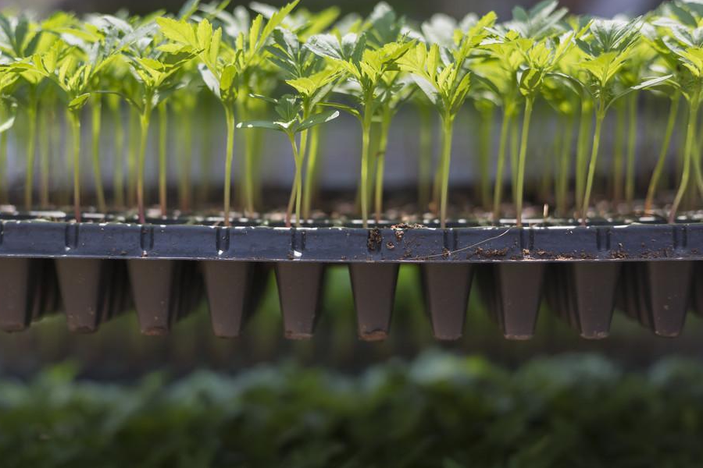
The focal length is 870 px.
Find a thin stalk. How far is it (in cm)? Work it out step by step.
Location: (522, 155)
Edges: (518, 224), (529, 94)
Span in the image = √((529 - 518)² + (224 - 94)²) = 130 px
Actual span ≈ 5.0 cm
Depth = focal length × actual span / span in the image = 870 × 5.0 / 130 = 33.5 cm
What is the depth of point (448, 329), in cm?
34.8
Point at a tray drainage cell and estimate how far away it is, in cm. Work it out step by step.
Location: (657, 294)
Edges: (640, 261), (677, 335)
Span in the image = √((677 - 640)² + (335 - 261)²) = 83 px
Actual span ≈ 3.3 cm
Depth = focal length × actual span / span in the image = 870 × 3.3 / 83 = 34.6 cm
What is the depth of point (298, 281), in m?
0.343
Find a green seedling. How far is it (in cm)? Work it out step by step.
Location: (446, 86)
Edges: (440, 225), (462, 34)
Span in the image = √((462 - 440)² + (225 - 34)²) = 192 px
Actual span ≈ 7.3 cm
Depth = focal length × actual span / span in the image = 870 × 7.3 / 192 = 33.1 cm
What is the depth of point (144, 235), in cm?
32.8
